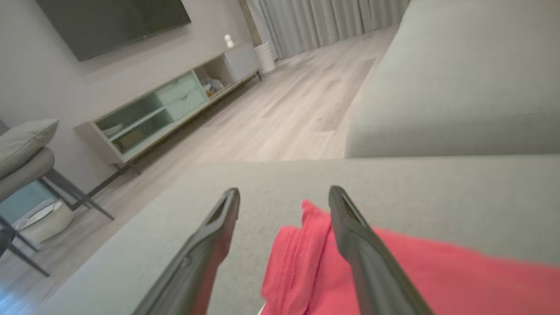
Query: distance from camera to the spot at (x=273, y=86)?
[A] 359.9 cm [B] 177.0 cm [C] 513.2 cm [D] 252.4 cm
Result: D
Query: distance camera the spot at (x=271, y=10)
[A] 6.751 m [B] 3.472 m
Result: B
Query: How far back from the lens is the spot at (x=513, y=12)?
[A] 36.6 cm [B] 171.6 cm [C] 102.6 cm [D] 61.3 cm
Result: D
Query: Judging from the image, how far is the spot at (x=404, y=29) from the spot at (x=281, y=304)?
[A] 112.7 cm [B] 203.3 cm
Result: A
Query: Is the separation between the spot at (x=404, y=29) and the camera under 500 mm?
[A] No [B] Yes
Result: A
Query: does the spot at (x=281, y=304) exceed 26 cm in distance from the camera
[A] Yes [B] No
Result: B
